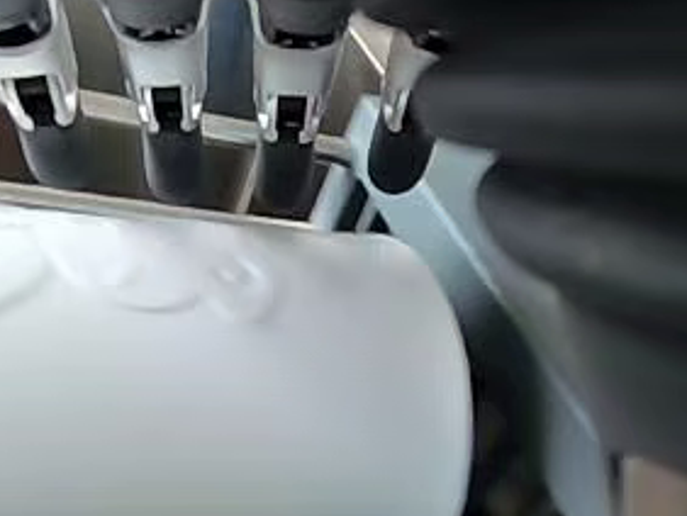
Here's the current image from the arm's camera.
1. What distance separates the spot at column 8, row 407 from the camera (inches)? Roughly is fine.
4 inches
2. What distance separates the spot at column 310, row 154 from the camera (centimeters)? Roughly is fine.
16 centimeters
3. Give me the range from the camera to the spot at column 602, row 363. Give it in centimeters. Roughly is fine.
6 centimeters
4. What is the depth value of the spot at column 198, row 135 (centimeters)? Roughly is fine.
16 centimeters
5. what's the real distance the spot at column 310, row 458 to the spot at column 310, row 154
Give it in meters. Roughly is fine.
0.07 meters
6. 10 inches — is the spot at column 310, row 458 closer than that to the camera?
Yes
